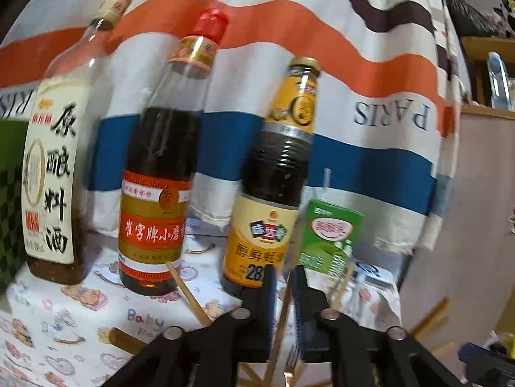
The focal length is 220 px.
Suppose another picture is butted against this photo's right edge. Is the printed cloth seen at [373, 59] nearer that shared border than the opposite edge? yes
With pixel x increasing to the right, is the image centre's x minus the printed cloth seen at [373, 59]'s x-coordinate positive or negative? negative
